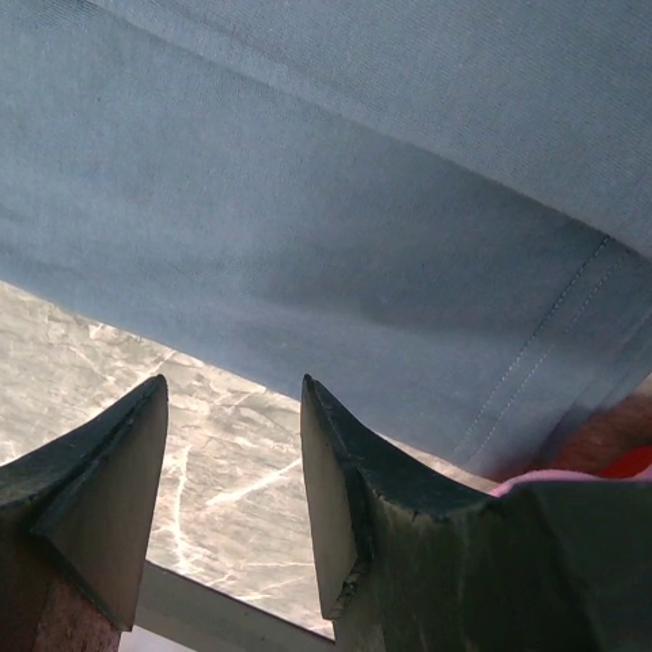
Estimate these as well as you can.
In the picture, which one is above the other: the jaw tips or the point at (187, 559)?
the jaw tips

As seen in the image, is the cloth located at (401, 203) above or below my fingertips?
above

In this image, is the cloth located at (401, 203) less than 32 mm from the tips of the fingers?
nope

